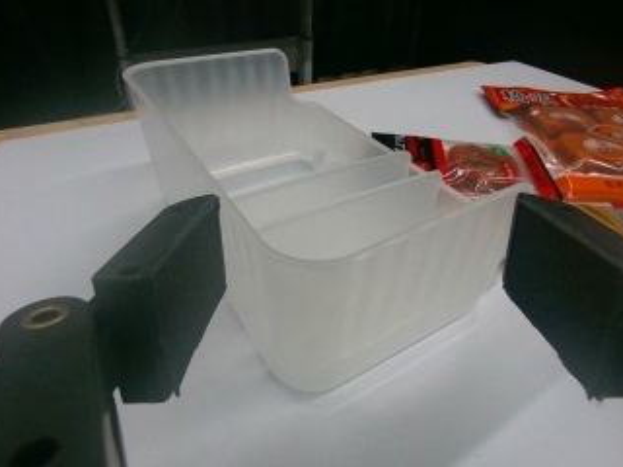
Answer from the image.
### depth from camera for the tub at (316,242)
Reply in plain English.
From where the picture was taken, the tub at (316,242) is about 21.9 cm away.

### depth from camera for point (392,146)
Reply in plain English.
From where the picture was taken, point (392,146) is about 36.8 cm away.

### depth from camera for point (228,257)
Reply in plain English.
From where the picture was taken, point (228,257) is about 18.8 cm away.

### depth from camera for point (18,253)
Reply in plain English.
From where the picture was taken, point (18,253) is about 27.5 cm away.

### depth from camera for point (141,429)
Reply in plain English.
From where the picture was taken, point (141,429) is about 18.3 cm away.

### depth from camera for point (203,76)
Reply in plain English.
From where the picture was taken, point (203,76) is about 30.8 cm away.

